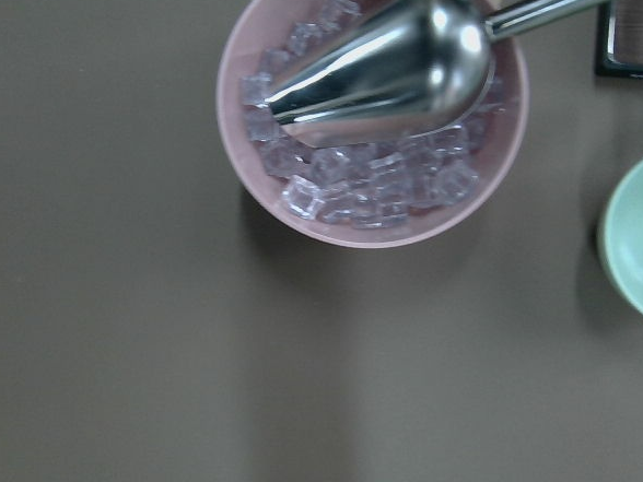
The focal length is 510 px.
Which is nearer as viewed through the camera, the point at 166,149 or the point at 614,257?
the point at 614,257

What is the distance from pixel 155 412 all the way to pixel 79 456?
0.078m

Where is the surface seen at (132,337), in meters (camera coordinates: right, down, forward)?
(-0.162, 0.083, 0.437)

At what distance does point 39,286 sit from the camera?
0.448 metres

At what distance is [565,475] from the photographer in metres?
0.398

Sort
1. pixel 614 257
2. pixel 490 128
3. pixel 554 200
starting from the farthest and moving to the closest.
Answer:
pixel 554 200 > pixel 614 257 > pixel 490 128

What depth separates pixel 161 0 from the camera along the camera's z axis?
44.8 cm

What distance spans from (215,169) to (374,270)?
161 mm

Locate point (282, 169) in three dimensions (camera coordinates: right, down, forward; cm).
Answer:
(-2.8, -5.2, 37.0)

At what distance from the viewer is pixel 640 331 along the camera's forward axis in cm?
39.7

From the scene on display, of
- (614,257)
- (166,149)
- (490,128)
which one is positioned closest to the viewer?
(490,128)

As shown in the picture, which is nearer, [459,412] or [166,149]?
[459,412]

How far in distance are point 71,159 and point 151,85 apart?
0.317ft

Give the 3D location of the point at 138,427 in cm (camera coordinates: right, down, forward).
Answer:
(-15.6, 16.0, 43.3)

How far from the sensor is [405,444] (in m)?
0.411

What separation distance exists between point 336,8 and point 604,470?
1.351ft

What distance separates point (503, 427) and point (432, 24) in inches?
12.12

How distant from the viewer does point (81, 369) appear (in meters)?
0.441

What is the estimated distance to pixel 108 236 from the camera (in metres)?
0.444

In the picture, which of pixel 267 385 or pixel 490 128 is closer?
pixel 490 128

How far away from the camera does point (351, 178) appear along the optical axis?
368mm

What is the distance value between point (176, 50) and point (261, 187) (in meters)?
0.180

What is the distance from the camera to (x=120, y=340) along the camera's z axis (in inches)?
17.26
